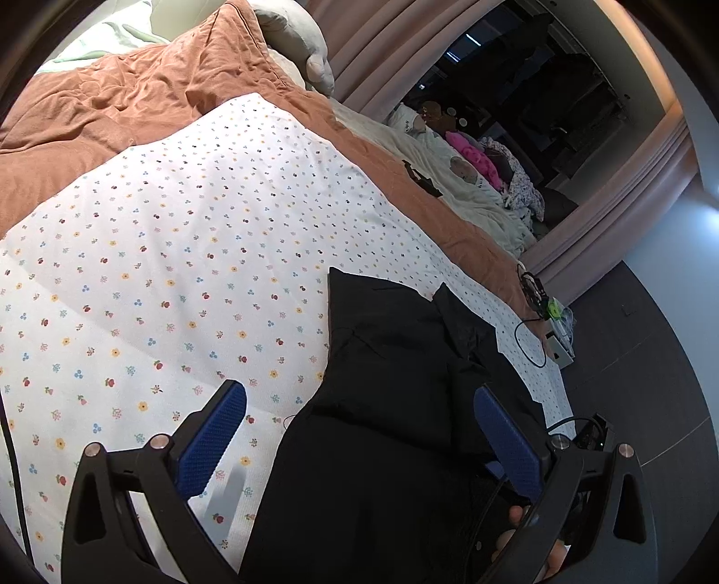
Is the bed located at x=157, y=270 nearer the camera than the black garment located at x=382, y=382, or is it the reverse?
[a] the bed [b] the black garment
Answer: a
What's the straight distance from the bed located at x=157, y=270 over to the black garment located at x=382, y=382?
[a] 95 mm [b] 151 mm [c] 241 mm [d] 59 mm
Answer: c
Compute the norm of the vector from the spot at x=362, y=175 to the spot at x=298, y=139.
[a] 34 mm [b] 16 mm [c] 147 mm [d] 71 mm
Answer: c
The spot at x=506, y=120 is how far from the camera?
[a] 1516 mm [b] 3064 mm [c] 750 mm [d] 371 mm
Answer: a
